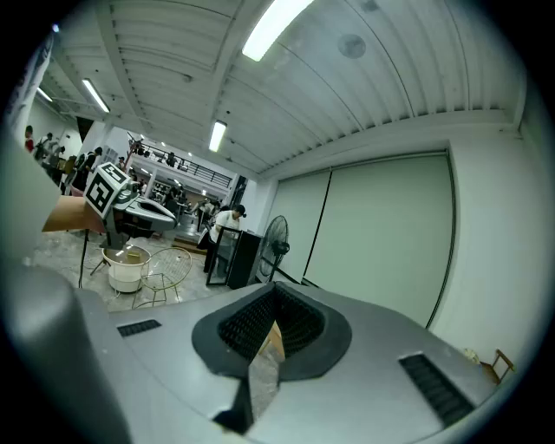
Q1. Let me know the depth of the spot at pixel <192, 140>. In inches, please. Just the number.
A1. 110.2

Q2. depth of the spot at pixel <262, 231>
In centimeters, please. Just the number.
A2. 346.8

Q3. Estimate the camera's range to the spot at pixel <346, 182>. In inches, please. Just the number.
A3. 72.8

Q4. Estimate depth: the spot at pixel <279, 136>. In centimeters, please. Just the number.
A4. 219.9

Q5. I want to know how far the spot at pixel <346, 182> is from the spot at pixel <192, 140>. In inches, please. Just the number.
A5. 149.4

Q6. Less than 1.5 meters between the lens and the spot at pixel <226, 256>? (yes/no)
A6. No.

